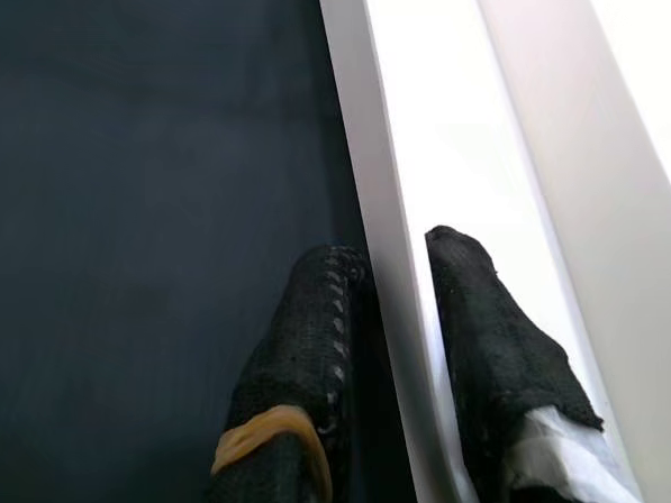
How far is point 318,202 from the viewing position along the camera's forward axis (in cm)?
13.5

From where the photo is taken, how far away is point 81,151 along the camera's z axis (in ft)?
0.39

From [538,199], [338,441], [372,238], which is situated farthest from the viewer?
[538,199]

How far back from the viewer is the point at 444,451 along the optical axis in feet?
0.23

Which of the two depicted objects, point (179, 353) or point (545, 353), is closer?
point (545, 353)

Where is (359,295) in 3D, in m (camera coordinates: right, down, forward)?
(0.005, 0.009, 0.094)

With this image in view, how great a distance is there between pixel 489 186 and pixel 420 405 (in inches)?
3.42

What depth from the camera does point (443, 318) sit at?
70mm

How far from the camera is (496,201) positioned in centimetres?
13.9

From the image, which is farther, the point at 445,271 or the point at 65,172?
the point at 65,172

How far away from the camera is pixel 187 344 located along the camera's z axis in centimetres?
10.0

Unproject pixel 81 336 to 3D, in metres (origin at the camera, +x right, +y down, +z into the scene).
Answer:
(-0.059, 0.020, 0.106)

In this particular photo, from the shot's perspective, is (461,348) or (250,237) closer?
(461,348)

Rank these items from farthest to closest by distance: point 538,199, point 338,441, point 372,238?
point 538,199, point 372,238, point 338,441

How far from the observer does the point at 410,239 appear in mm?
82

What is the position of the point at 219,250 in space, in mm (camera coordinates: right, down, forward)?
(-28, 0, 109)

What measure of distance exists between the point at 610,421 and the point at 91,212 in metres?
0.15

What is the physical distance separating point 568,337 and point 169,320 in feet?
0.35

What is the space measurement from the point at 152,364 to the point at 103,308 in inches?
0.70

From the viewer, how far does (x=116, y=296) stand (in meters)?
0.11

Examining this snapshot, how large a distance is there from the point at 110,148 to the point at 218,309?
0.05m

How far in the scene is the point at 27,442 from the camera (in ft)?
0.30

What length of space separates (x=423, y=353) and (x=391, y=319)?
1.3 cm
